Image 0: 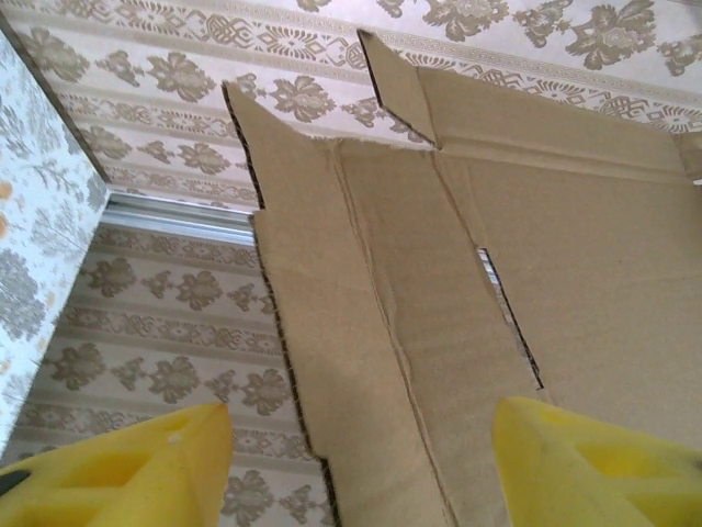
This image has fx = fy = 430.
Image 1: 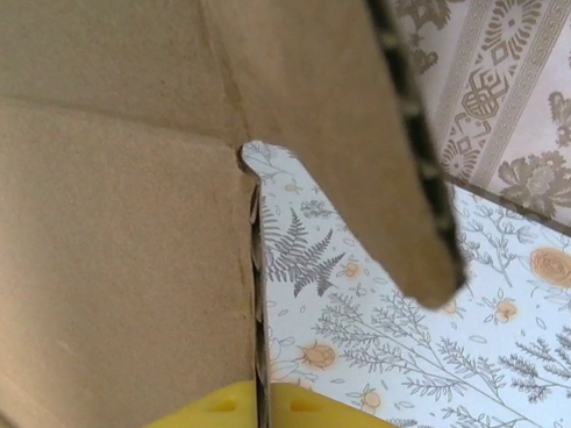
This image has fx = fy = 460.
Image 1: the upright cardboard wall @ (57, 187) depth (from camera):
4.3in
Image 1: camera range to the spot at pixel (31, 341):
6.8in
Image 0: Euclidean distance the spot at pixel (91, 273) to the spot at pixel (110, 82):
12.6in
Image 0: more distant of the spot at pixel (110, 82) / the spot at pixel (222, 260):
the spot at pixel (222, 260)
